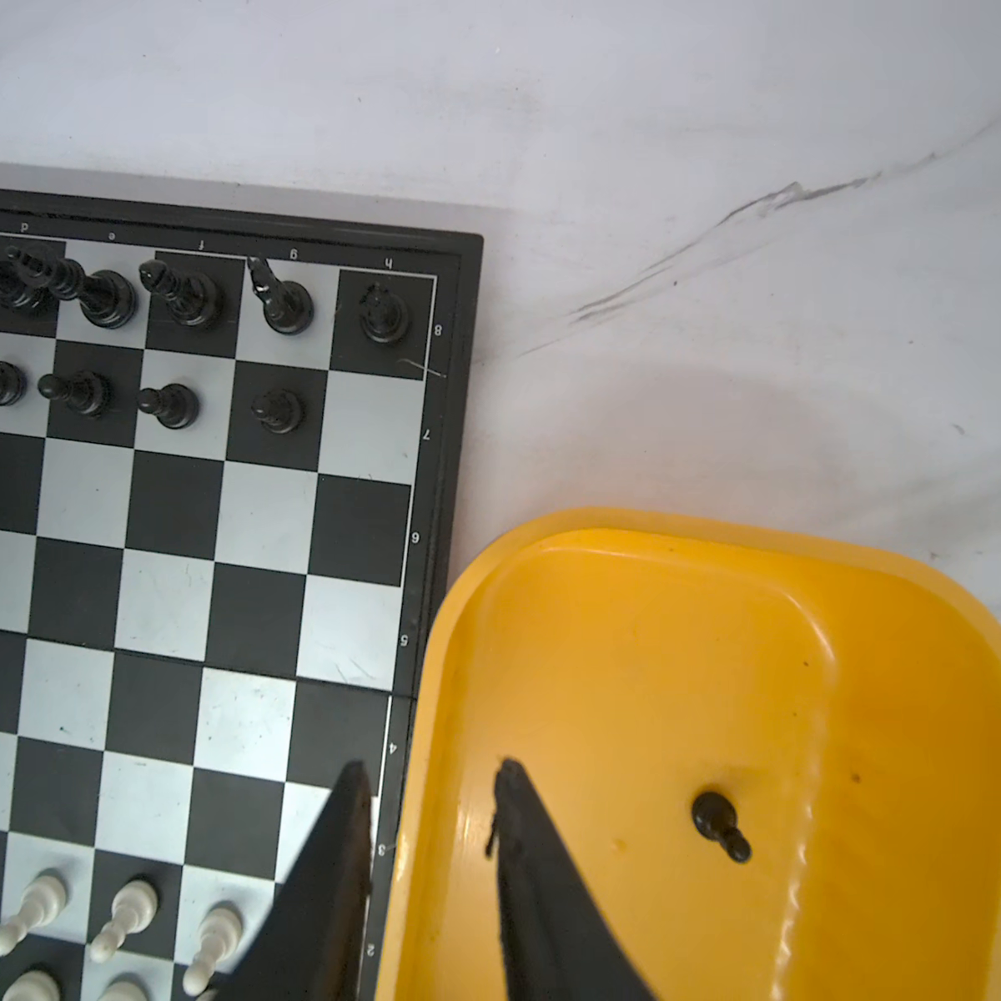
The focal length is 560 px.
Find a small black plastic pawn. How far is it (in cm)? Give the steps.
Location: (173, 404)
Edges: (138, 405), (199, 405)
Apparent span = 199 − 138 = 61 px
True span ≈ 2.2 cm
Depth = focal length × true span ÷ apparent span = 560 × 2.2 ÷ 61 = 20.2 cm
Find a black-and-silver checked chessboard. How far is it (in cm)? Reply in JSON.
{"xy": [44, 637], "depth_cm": 21.6}
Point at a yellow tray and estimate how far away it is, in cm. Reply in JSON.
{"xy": [656, 655], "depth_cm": 21.4}
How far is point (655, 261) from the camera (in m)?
0.217
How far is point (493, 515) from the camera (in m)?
0.222
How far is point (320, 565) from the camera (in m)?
0.207
